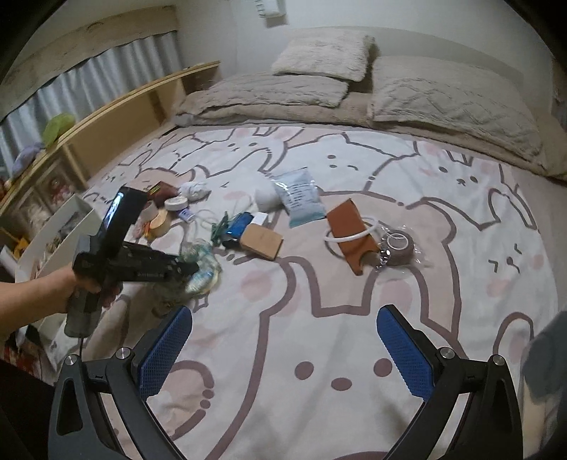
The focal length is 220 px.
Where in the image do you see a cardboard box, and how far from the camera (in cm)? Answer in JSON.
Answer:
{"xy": [262, 241], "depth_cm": 31.5}

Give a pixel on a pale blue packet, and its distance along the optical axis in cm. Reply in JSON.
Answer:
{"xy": [299, 198], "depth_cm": 35.0}

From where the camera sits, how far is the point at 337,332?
0.722 ft

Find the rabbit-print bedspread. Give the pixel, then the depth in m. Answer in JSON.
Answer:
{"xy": [319, 318], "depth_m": 0.236}

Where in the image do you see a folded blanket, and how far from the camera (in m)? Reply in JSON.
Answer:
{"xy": [295, 90], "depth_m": 0.663}

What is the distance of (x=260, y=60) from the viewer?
0.915 m

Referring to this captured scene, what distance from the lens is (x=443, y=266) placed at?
0.242m

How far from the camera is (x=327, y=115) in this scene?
0.634 metres

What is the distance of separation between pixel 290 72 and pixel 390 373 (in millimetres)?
994

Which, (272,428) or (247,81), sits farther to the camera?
(247,81)

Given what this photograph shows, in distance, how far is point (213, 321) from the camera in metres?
0.251

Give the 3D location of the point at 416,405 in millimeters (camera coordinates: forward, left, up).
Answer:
(141, -129, -159)

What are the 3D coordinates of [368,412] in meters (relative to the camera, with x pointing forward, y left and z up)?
(0.151, -0.079, -0.160)

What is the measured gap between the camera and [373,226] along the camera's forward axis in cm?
26.9

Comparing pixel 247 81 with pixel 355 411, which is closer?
pixel 355 411

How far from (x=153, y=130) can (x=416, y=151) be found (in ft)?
4.433

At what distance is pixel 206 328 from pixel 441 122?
0.774 m

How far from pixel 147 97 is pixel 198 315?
136.6 centimetres

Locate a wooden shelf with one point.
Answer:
[106,120]

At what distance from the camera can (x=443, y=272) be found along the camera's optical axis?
0.237 meters

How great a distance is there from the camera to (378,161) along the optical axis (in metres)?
0.438

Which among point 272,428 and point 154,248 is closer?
point 272,428

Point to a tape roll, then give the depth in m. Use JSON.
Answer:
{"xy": [399, 246], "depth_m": 0.255}
